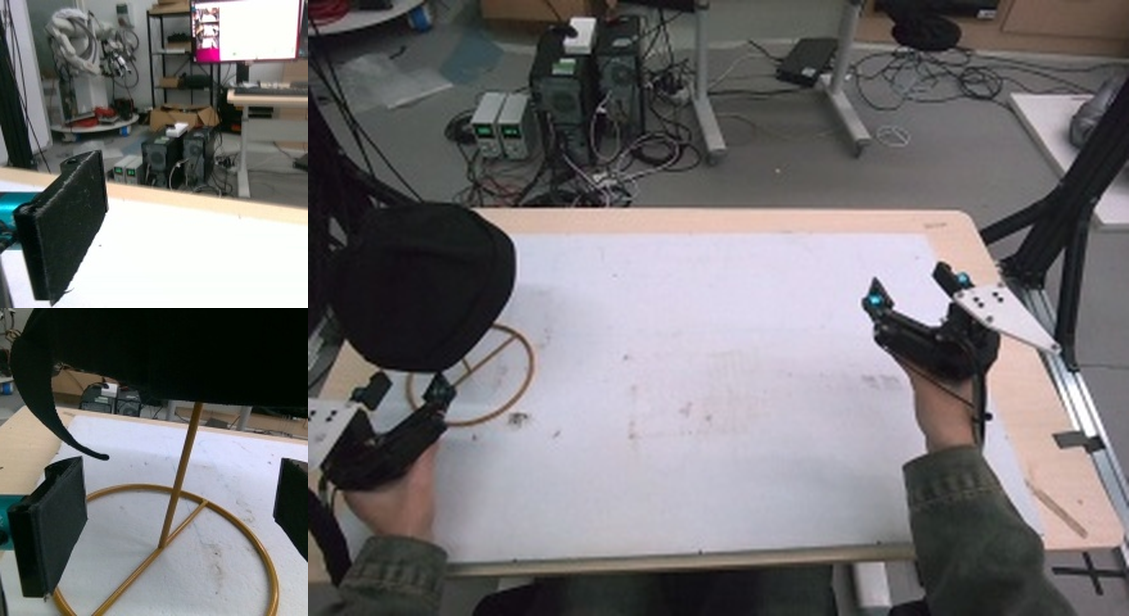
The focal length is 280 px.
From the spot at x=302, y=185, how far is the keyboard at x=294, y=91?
I get 0.76 metres.
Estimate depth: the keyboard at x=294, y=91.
Roughly 1.40 metres.
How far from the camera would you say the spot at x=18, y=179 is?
Depth: 0.63 metres.
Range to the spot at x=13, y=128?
Estimated at 1.47 metres.
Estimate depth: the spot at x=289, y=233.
0.37 metres from the camera.
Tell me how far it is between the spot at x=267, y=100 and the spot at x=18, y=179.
Best guess: 1.13 metres.
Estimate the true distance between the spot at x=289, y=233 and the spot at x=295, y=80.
~2.28 metres
